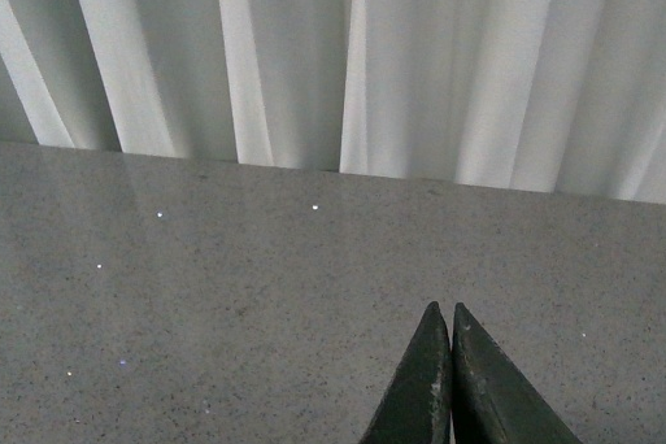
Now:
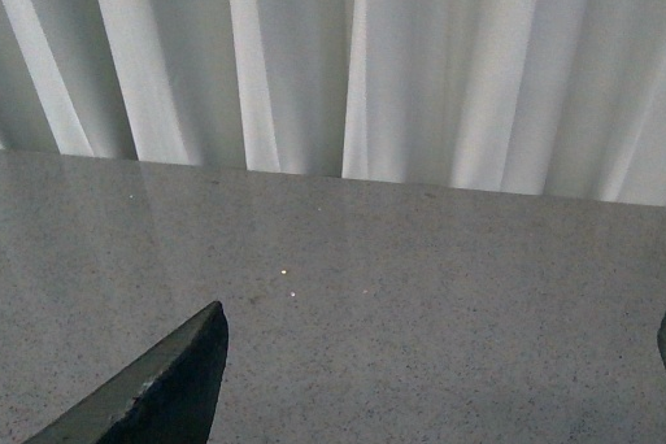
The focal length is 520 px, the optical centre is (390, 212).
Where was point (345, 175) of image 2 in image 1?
[343, 170]
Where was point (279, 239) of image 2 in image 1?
[271, 241]
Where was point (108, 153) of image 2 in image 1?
[89, 144]
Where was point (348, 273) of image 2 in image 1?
[345, 280]
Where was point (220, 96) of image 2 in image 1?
[208, 84]
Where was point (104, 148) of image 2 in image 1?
[85, 139]
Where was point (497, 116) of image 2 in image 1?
[508, 108]
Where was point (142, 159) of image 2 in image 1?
[125, 150]
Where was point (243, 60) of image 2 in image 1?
[232, 45]
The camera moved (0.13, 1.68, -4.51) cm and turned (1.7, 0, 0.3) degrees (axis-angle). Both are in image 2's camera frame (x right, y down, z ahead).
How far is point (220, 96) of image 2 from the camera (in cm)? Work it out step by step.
In image 1: (208, 84)
Lens distortion: small
Corrected for the turn = (208, 84) rotated by (-1.7, 0, -0.3) degrees = (209, 101)
Parallax in x = 209 − 220 = -11 px
Pixels from centre = 209 − 390 = -181 px
Depth = (focal length × move right − pixels from centre × move ahead) / parallax = (520 × 0.13 − (-181) × (-4.51)) / (-11) = (67.6 − 816.31) / (-11) = -748.71 / (-11) = 68.1 cm
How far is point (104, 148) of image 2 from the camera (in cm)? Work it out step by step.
In image 1: (85, 139)
Lens distortion: small
Corrected for the turn = (85, 139) rotated by (-1.7, 0, -0.3) degrees = (86, 156)
Parallax in x = 86 − 104 = -18 px
Pixels from centre = 86 − 390 = -304 px
Depth = (focal length × move right − pixels from centre × move ahead) / parallax = (520 × 0.13 − (-304) × (-4.51)) / (-18) = (67.6 − 1371.04) / (-18) = -1303.44 / (-18) = 72.4 cm
